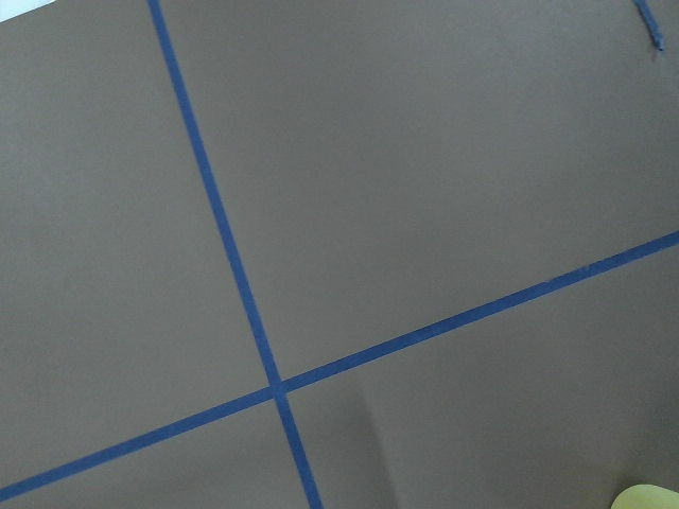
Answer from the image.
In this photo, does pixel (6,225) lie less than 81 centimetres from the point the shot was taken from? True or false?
true

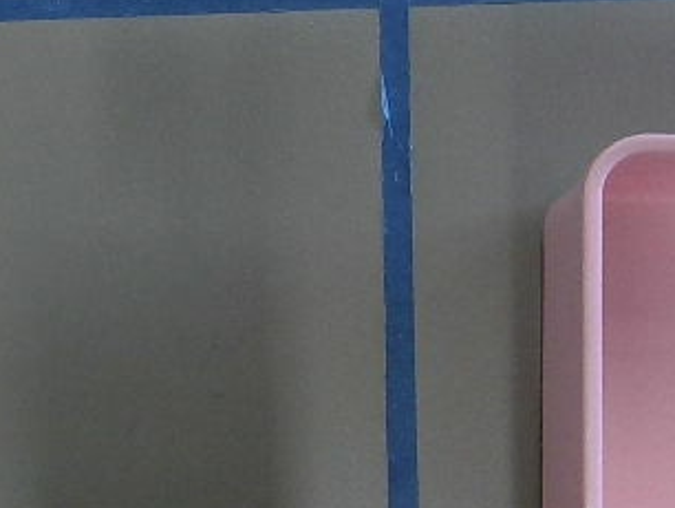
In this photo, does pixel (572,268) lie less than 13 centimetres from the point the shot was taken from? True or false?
false

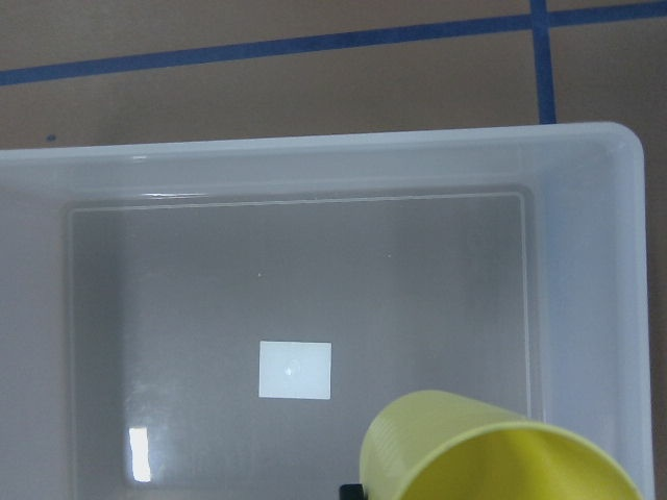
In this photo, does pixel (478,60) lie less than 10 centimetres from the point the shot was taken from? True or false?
false

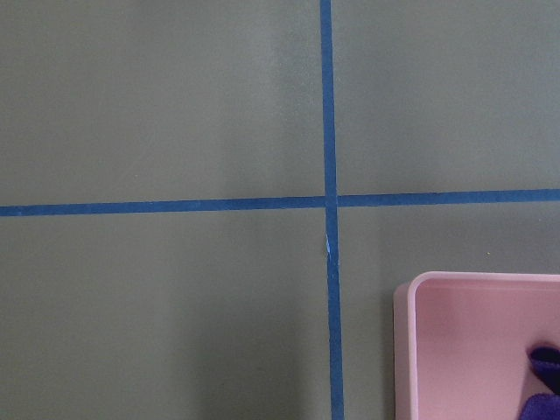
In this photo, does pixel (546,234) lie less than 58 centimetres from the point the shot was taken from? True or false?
true

